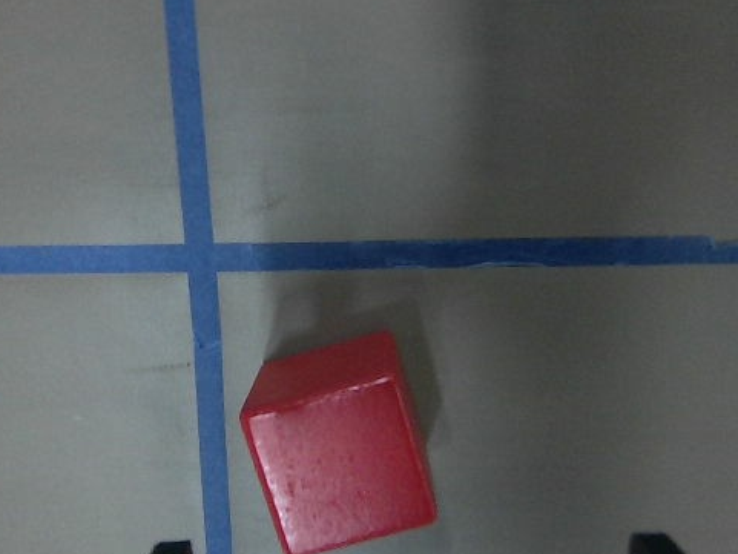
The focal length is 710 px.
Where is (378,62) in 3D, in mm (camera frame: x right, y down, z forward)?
(3, -69, 231)

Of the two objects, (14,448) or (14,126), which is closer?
(14,126)

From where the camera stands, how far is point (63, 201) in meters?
0.239

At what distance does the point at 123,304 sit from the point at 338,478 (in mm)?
99

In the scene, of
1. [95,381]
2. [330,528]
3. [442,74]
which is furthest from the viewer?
[95,381]

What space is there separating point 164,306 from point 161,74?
0.078 meters

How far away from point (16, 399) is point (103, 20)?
136 mm

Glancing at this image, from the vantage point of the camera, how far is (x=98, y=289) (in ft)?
0.806

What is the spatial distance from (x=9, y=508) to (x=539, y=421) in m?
0.200

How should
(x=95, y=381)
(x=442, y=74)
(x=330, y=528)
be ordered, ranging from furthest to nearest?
1. (x=95, y=381)
2. (x=442, y=74)
3. (x=330, y=528)

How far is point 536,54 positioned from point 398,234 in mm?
72

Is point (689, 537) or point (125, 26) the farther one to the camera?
point (689, 537)

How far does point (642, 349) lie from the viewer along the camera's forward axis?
0.250 meters

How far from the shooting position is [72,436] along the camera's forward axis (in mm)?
256

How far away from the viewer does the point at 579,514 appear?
263mm

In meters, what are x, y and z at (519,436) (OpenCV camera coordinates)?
(0.054, 0.058, 0.257)

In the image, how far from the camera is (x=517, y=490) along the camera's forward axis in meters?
0.261

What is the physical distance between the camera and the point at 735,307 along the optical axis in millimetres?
248

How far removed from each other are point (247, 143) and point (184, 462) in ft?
0.388

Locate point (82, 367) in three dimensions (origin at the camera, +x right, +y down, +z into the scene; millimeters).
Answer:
(-103, 32, 251)

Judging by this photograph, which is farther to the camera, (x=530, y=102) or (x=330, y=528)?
(x=530, y=102)

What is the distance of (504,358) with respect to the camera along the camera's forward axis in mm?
251

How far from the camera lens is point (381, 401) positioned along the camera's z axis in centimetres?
20.3
